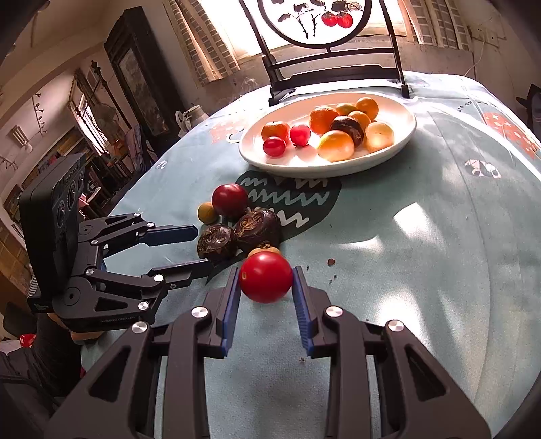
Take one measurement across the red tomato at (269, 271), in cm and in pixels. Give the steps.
Actual span ≈ 3.0 cm
Edges: (243, 292), (286, 259)
Span in the image = √((286 − 243)² + (292 − 259)²) = 54 px
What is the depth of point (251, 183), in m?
0.27
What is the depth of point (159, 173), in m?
0.44
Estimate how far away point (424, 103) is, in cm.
26.0
